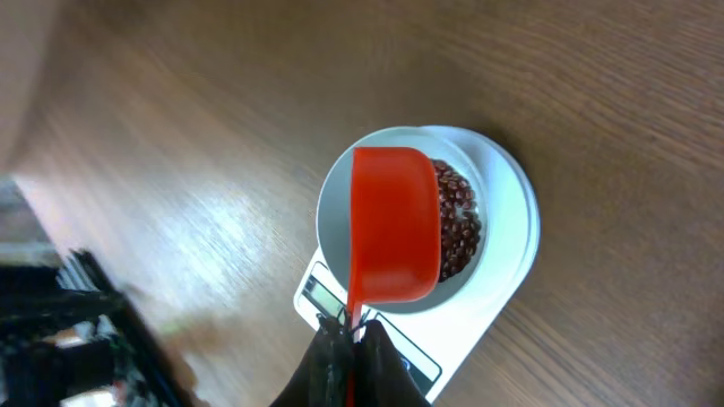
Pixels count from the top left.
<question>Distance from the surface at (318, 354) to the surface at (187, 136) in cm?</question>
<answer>47.9</answer>
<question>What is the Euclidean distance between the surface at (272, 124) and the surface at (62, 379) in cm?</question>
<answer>36.6</answer>
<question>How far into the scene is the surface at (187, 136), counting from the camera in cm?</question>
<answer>48.1</answer>
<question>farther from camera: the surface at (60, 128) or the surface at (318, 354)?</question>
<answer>surface at (60, 128)</answer>
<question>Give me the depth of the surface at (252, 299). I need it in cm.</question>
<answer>40.8</answer>
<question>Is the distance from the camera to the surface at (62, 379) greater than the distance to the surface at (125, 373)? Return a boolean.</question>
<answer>False</answer>
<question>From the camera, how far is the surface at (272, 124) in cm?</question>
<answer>40.8</answer>
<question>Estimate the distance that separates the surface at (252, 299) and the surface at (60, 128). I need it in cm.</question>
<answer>55.5</answer>
